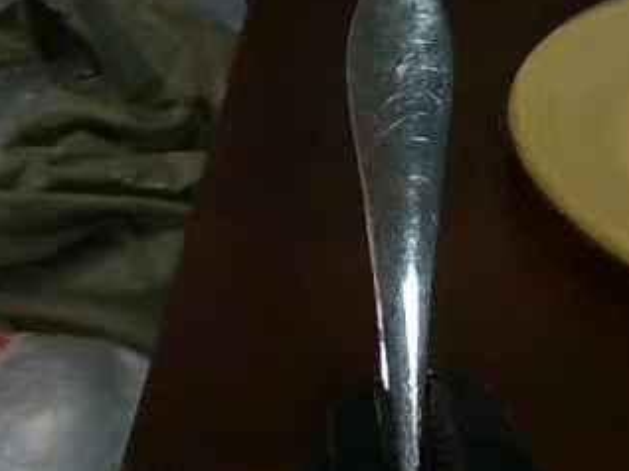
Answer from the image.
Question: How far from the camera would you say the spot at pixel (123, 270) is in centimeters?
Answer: 78.0

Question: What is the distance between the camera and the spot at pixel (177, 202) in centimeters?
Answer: 77.0

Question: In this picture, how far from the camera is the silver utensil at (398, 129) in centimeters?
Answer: 12.0

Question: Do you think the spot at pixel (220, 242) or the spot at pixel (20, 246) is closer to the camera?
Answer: spot at pixel (220, 242)

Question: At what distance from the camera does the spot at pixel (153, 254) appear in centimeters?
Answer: 77.3

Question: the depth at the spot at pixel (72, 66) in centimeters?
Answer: 96.8

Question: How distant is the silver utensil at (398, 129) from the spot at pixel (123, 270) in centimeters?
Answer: 68.9

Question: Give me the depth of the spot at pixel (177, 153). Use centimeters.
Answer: 79.6

